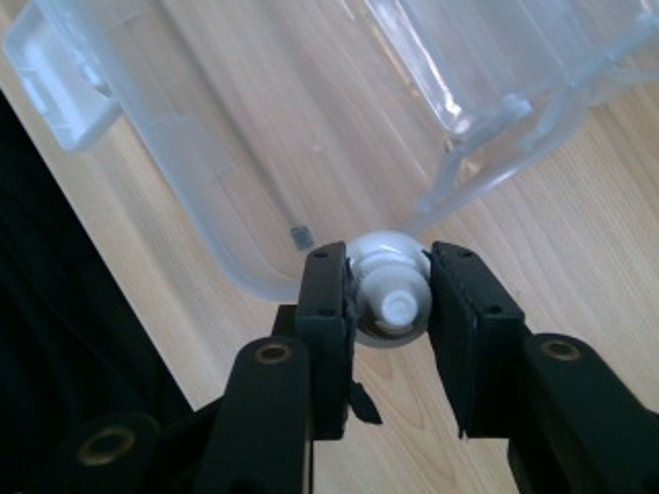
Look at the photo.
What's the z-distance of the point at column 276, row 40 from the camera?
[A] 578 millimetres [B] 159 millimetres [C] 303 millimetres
C
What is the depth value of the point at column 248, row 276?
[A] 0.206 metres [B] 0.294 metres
B
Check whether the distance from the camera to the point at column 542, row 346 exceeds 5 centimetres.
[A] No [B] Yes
B
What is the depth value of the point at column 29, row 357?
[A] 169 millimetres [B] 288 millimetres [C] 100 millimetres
B
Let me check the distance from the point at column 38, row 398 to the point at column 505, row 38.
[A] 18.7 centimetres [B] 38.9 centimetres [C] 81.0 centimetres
B
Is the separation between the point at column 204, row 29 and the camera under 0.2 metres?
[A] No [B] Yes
A
